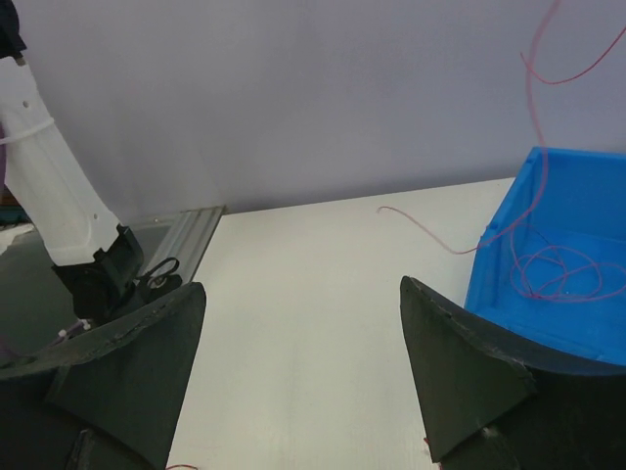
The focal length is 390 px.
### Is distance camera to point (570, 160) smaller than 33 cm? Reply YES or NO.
NO

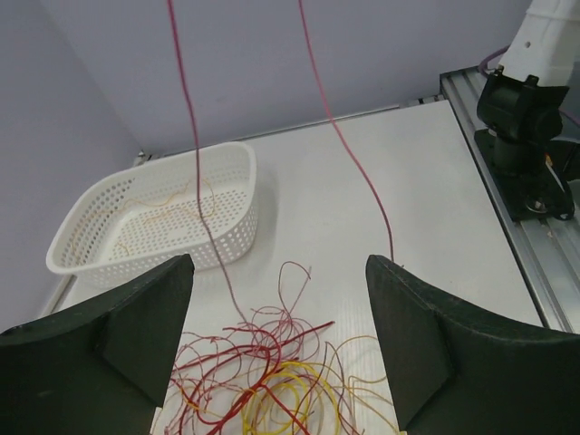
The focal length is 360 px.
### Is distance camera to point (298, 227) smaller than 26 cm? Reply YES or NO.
NO

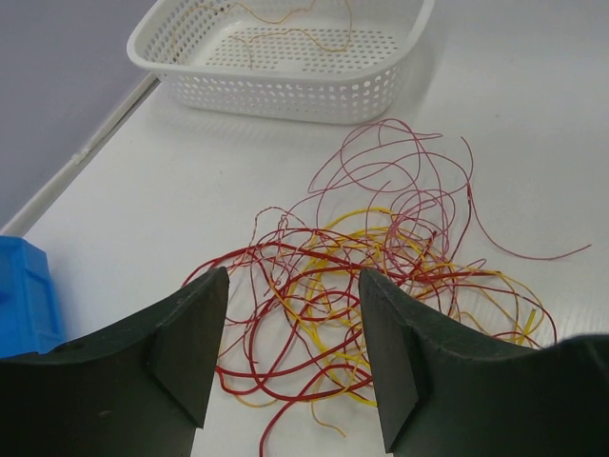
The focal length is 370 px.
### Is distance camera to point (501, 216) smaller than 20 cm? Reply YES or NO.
NO

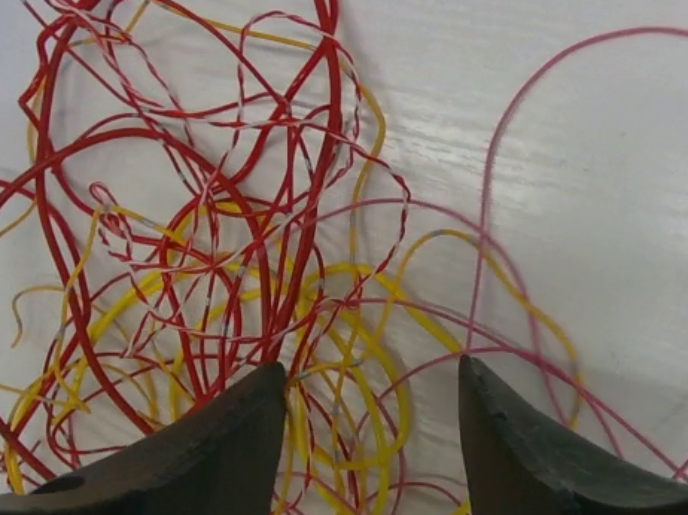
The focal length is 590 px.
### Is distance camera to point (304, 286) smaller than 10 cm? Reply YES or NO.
NO

